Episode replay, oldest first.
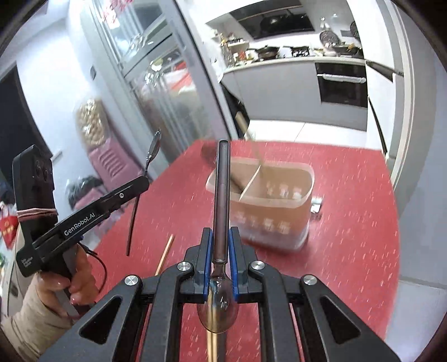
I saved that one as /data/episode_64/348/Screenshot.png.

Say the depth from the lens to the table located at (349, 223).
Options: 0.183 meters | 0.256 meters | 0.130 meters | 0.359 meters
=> 0.256 meters
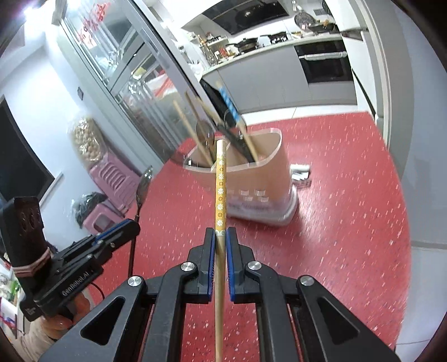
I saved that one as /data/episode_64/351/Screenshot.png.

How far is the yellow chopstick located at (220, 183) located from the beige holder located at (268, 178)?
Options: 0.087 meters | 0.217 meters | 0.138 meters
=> 0.087 meters
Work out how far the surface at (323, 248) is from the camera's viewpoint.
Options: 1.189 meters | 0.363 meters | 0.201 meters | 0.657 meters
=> 0.201 meters
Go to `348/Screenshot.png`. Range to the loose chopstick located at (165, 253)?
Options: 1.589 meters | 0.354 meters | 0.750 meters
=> 0.354 meters
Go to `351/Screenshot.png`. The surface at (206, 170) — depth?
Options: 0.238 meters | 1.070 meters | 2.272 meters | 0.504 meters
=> 0.238 meters
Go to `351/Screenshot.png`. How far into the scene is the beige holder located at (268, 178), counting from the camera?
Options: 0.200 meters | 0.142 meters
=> 0.200 meters
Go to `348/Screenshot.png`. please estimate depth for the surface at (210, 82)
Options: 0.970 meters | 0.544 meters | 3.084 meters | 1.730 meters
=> 0.544 meters
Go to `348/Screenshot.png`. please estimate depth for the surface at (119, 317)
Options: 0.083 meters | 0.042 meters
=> 0.042 meters
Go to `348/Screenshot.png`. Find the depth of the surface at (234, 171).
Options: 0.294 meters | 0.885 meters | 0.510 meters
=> 0.294 meters
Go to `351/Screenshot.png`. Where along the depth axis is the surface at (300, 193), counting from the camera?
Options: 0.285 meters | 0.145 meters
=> 0.285 meters
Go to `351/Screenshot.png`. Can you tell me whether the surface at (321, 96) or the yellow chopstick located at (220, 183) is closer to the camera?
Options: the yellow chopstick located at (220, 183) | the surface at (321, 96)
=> the yellow chopstick located at (220, 183)
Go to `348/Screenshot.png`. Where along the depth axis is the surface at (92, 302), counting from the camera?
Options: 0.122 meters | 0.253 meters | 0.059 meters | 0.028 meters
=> 0.122 meters
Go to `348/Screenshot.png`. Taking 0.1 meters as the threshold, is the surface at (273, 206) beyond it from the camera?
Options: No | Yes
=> Yes
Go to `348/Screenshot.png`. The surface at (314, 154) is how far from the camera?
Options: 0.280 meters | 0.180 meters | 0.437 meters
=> 0.437 meters
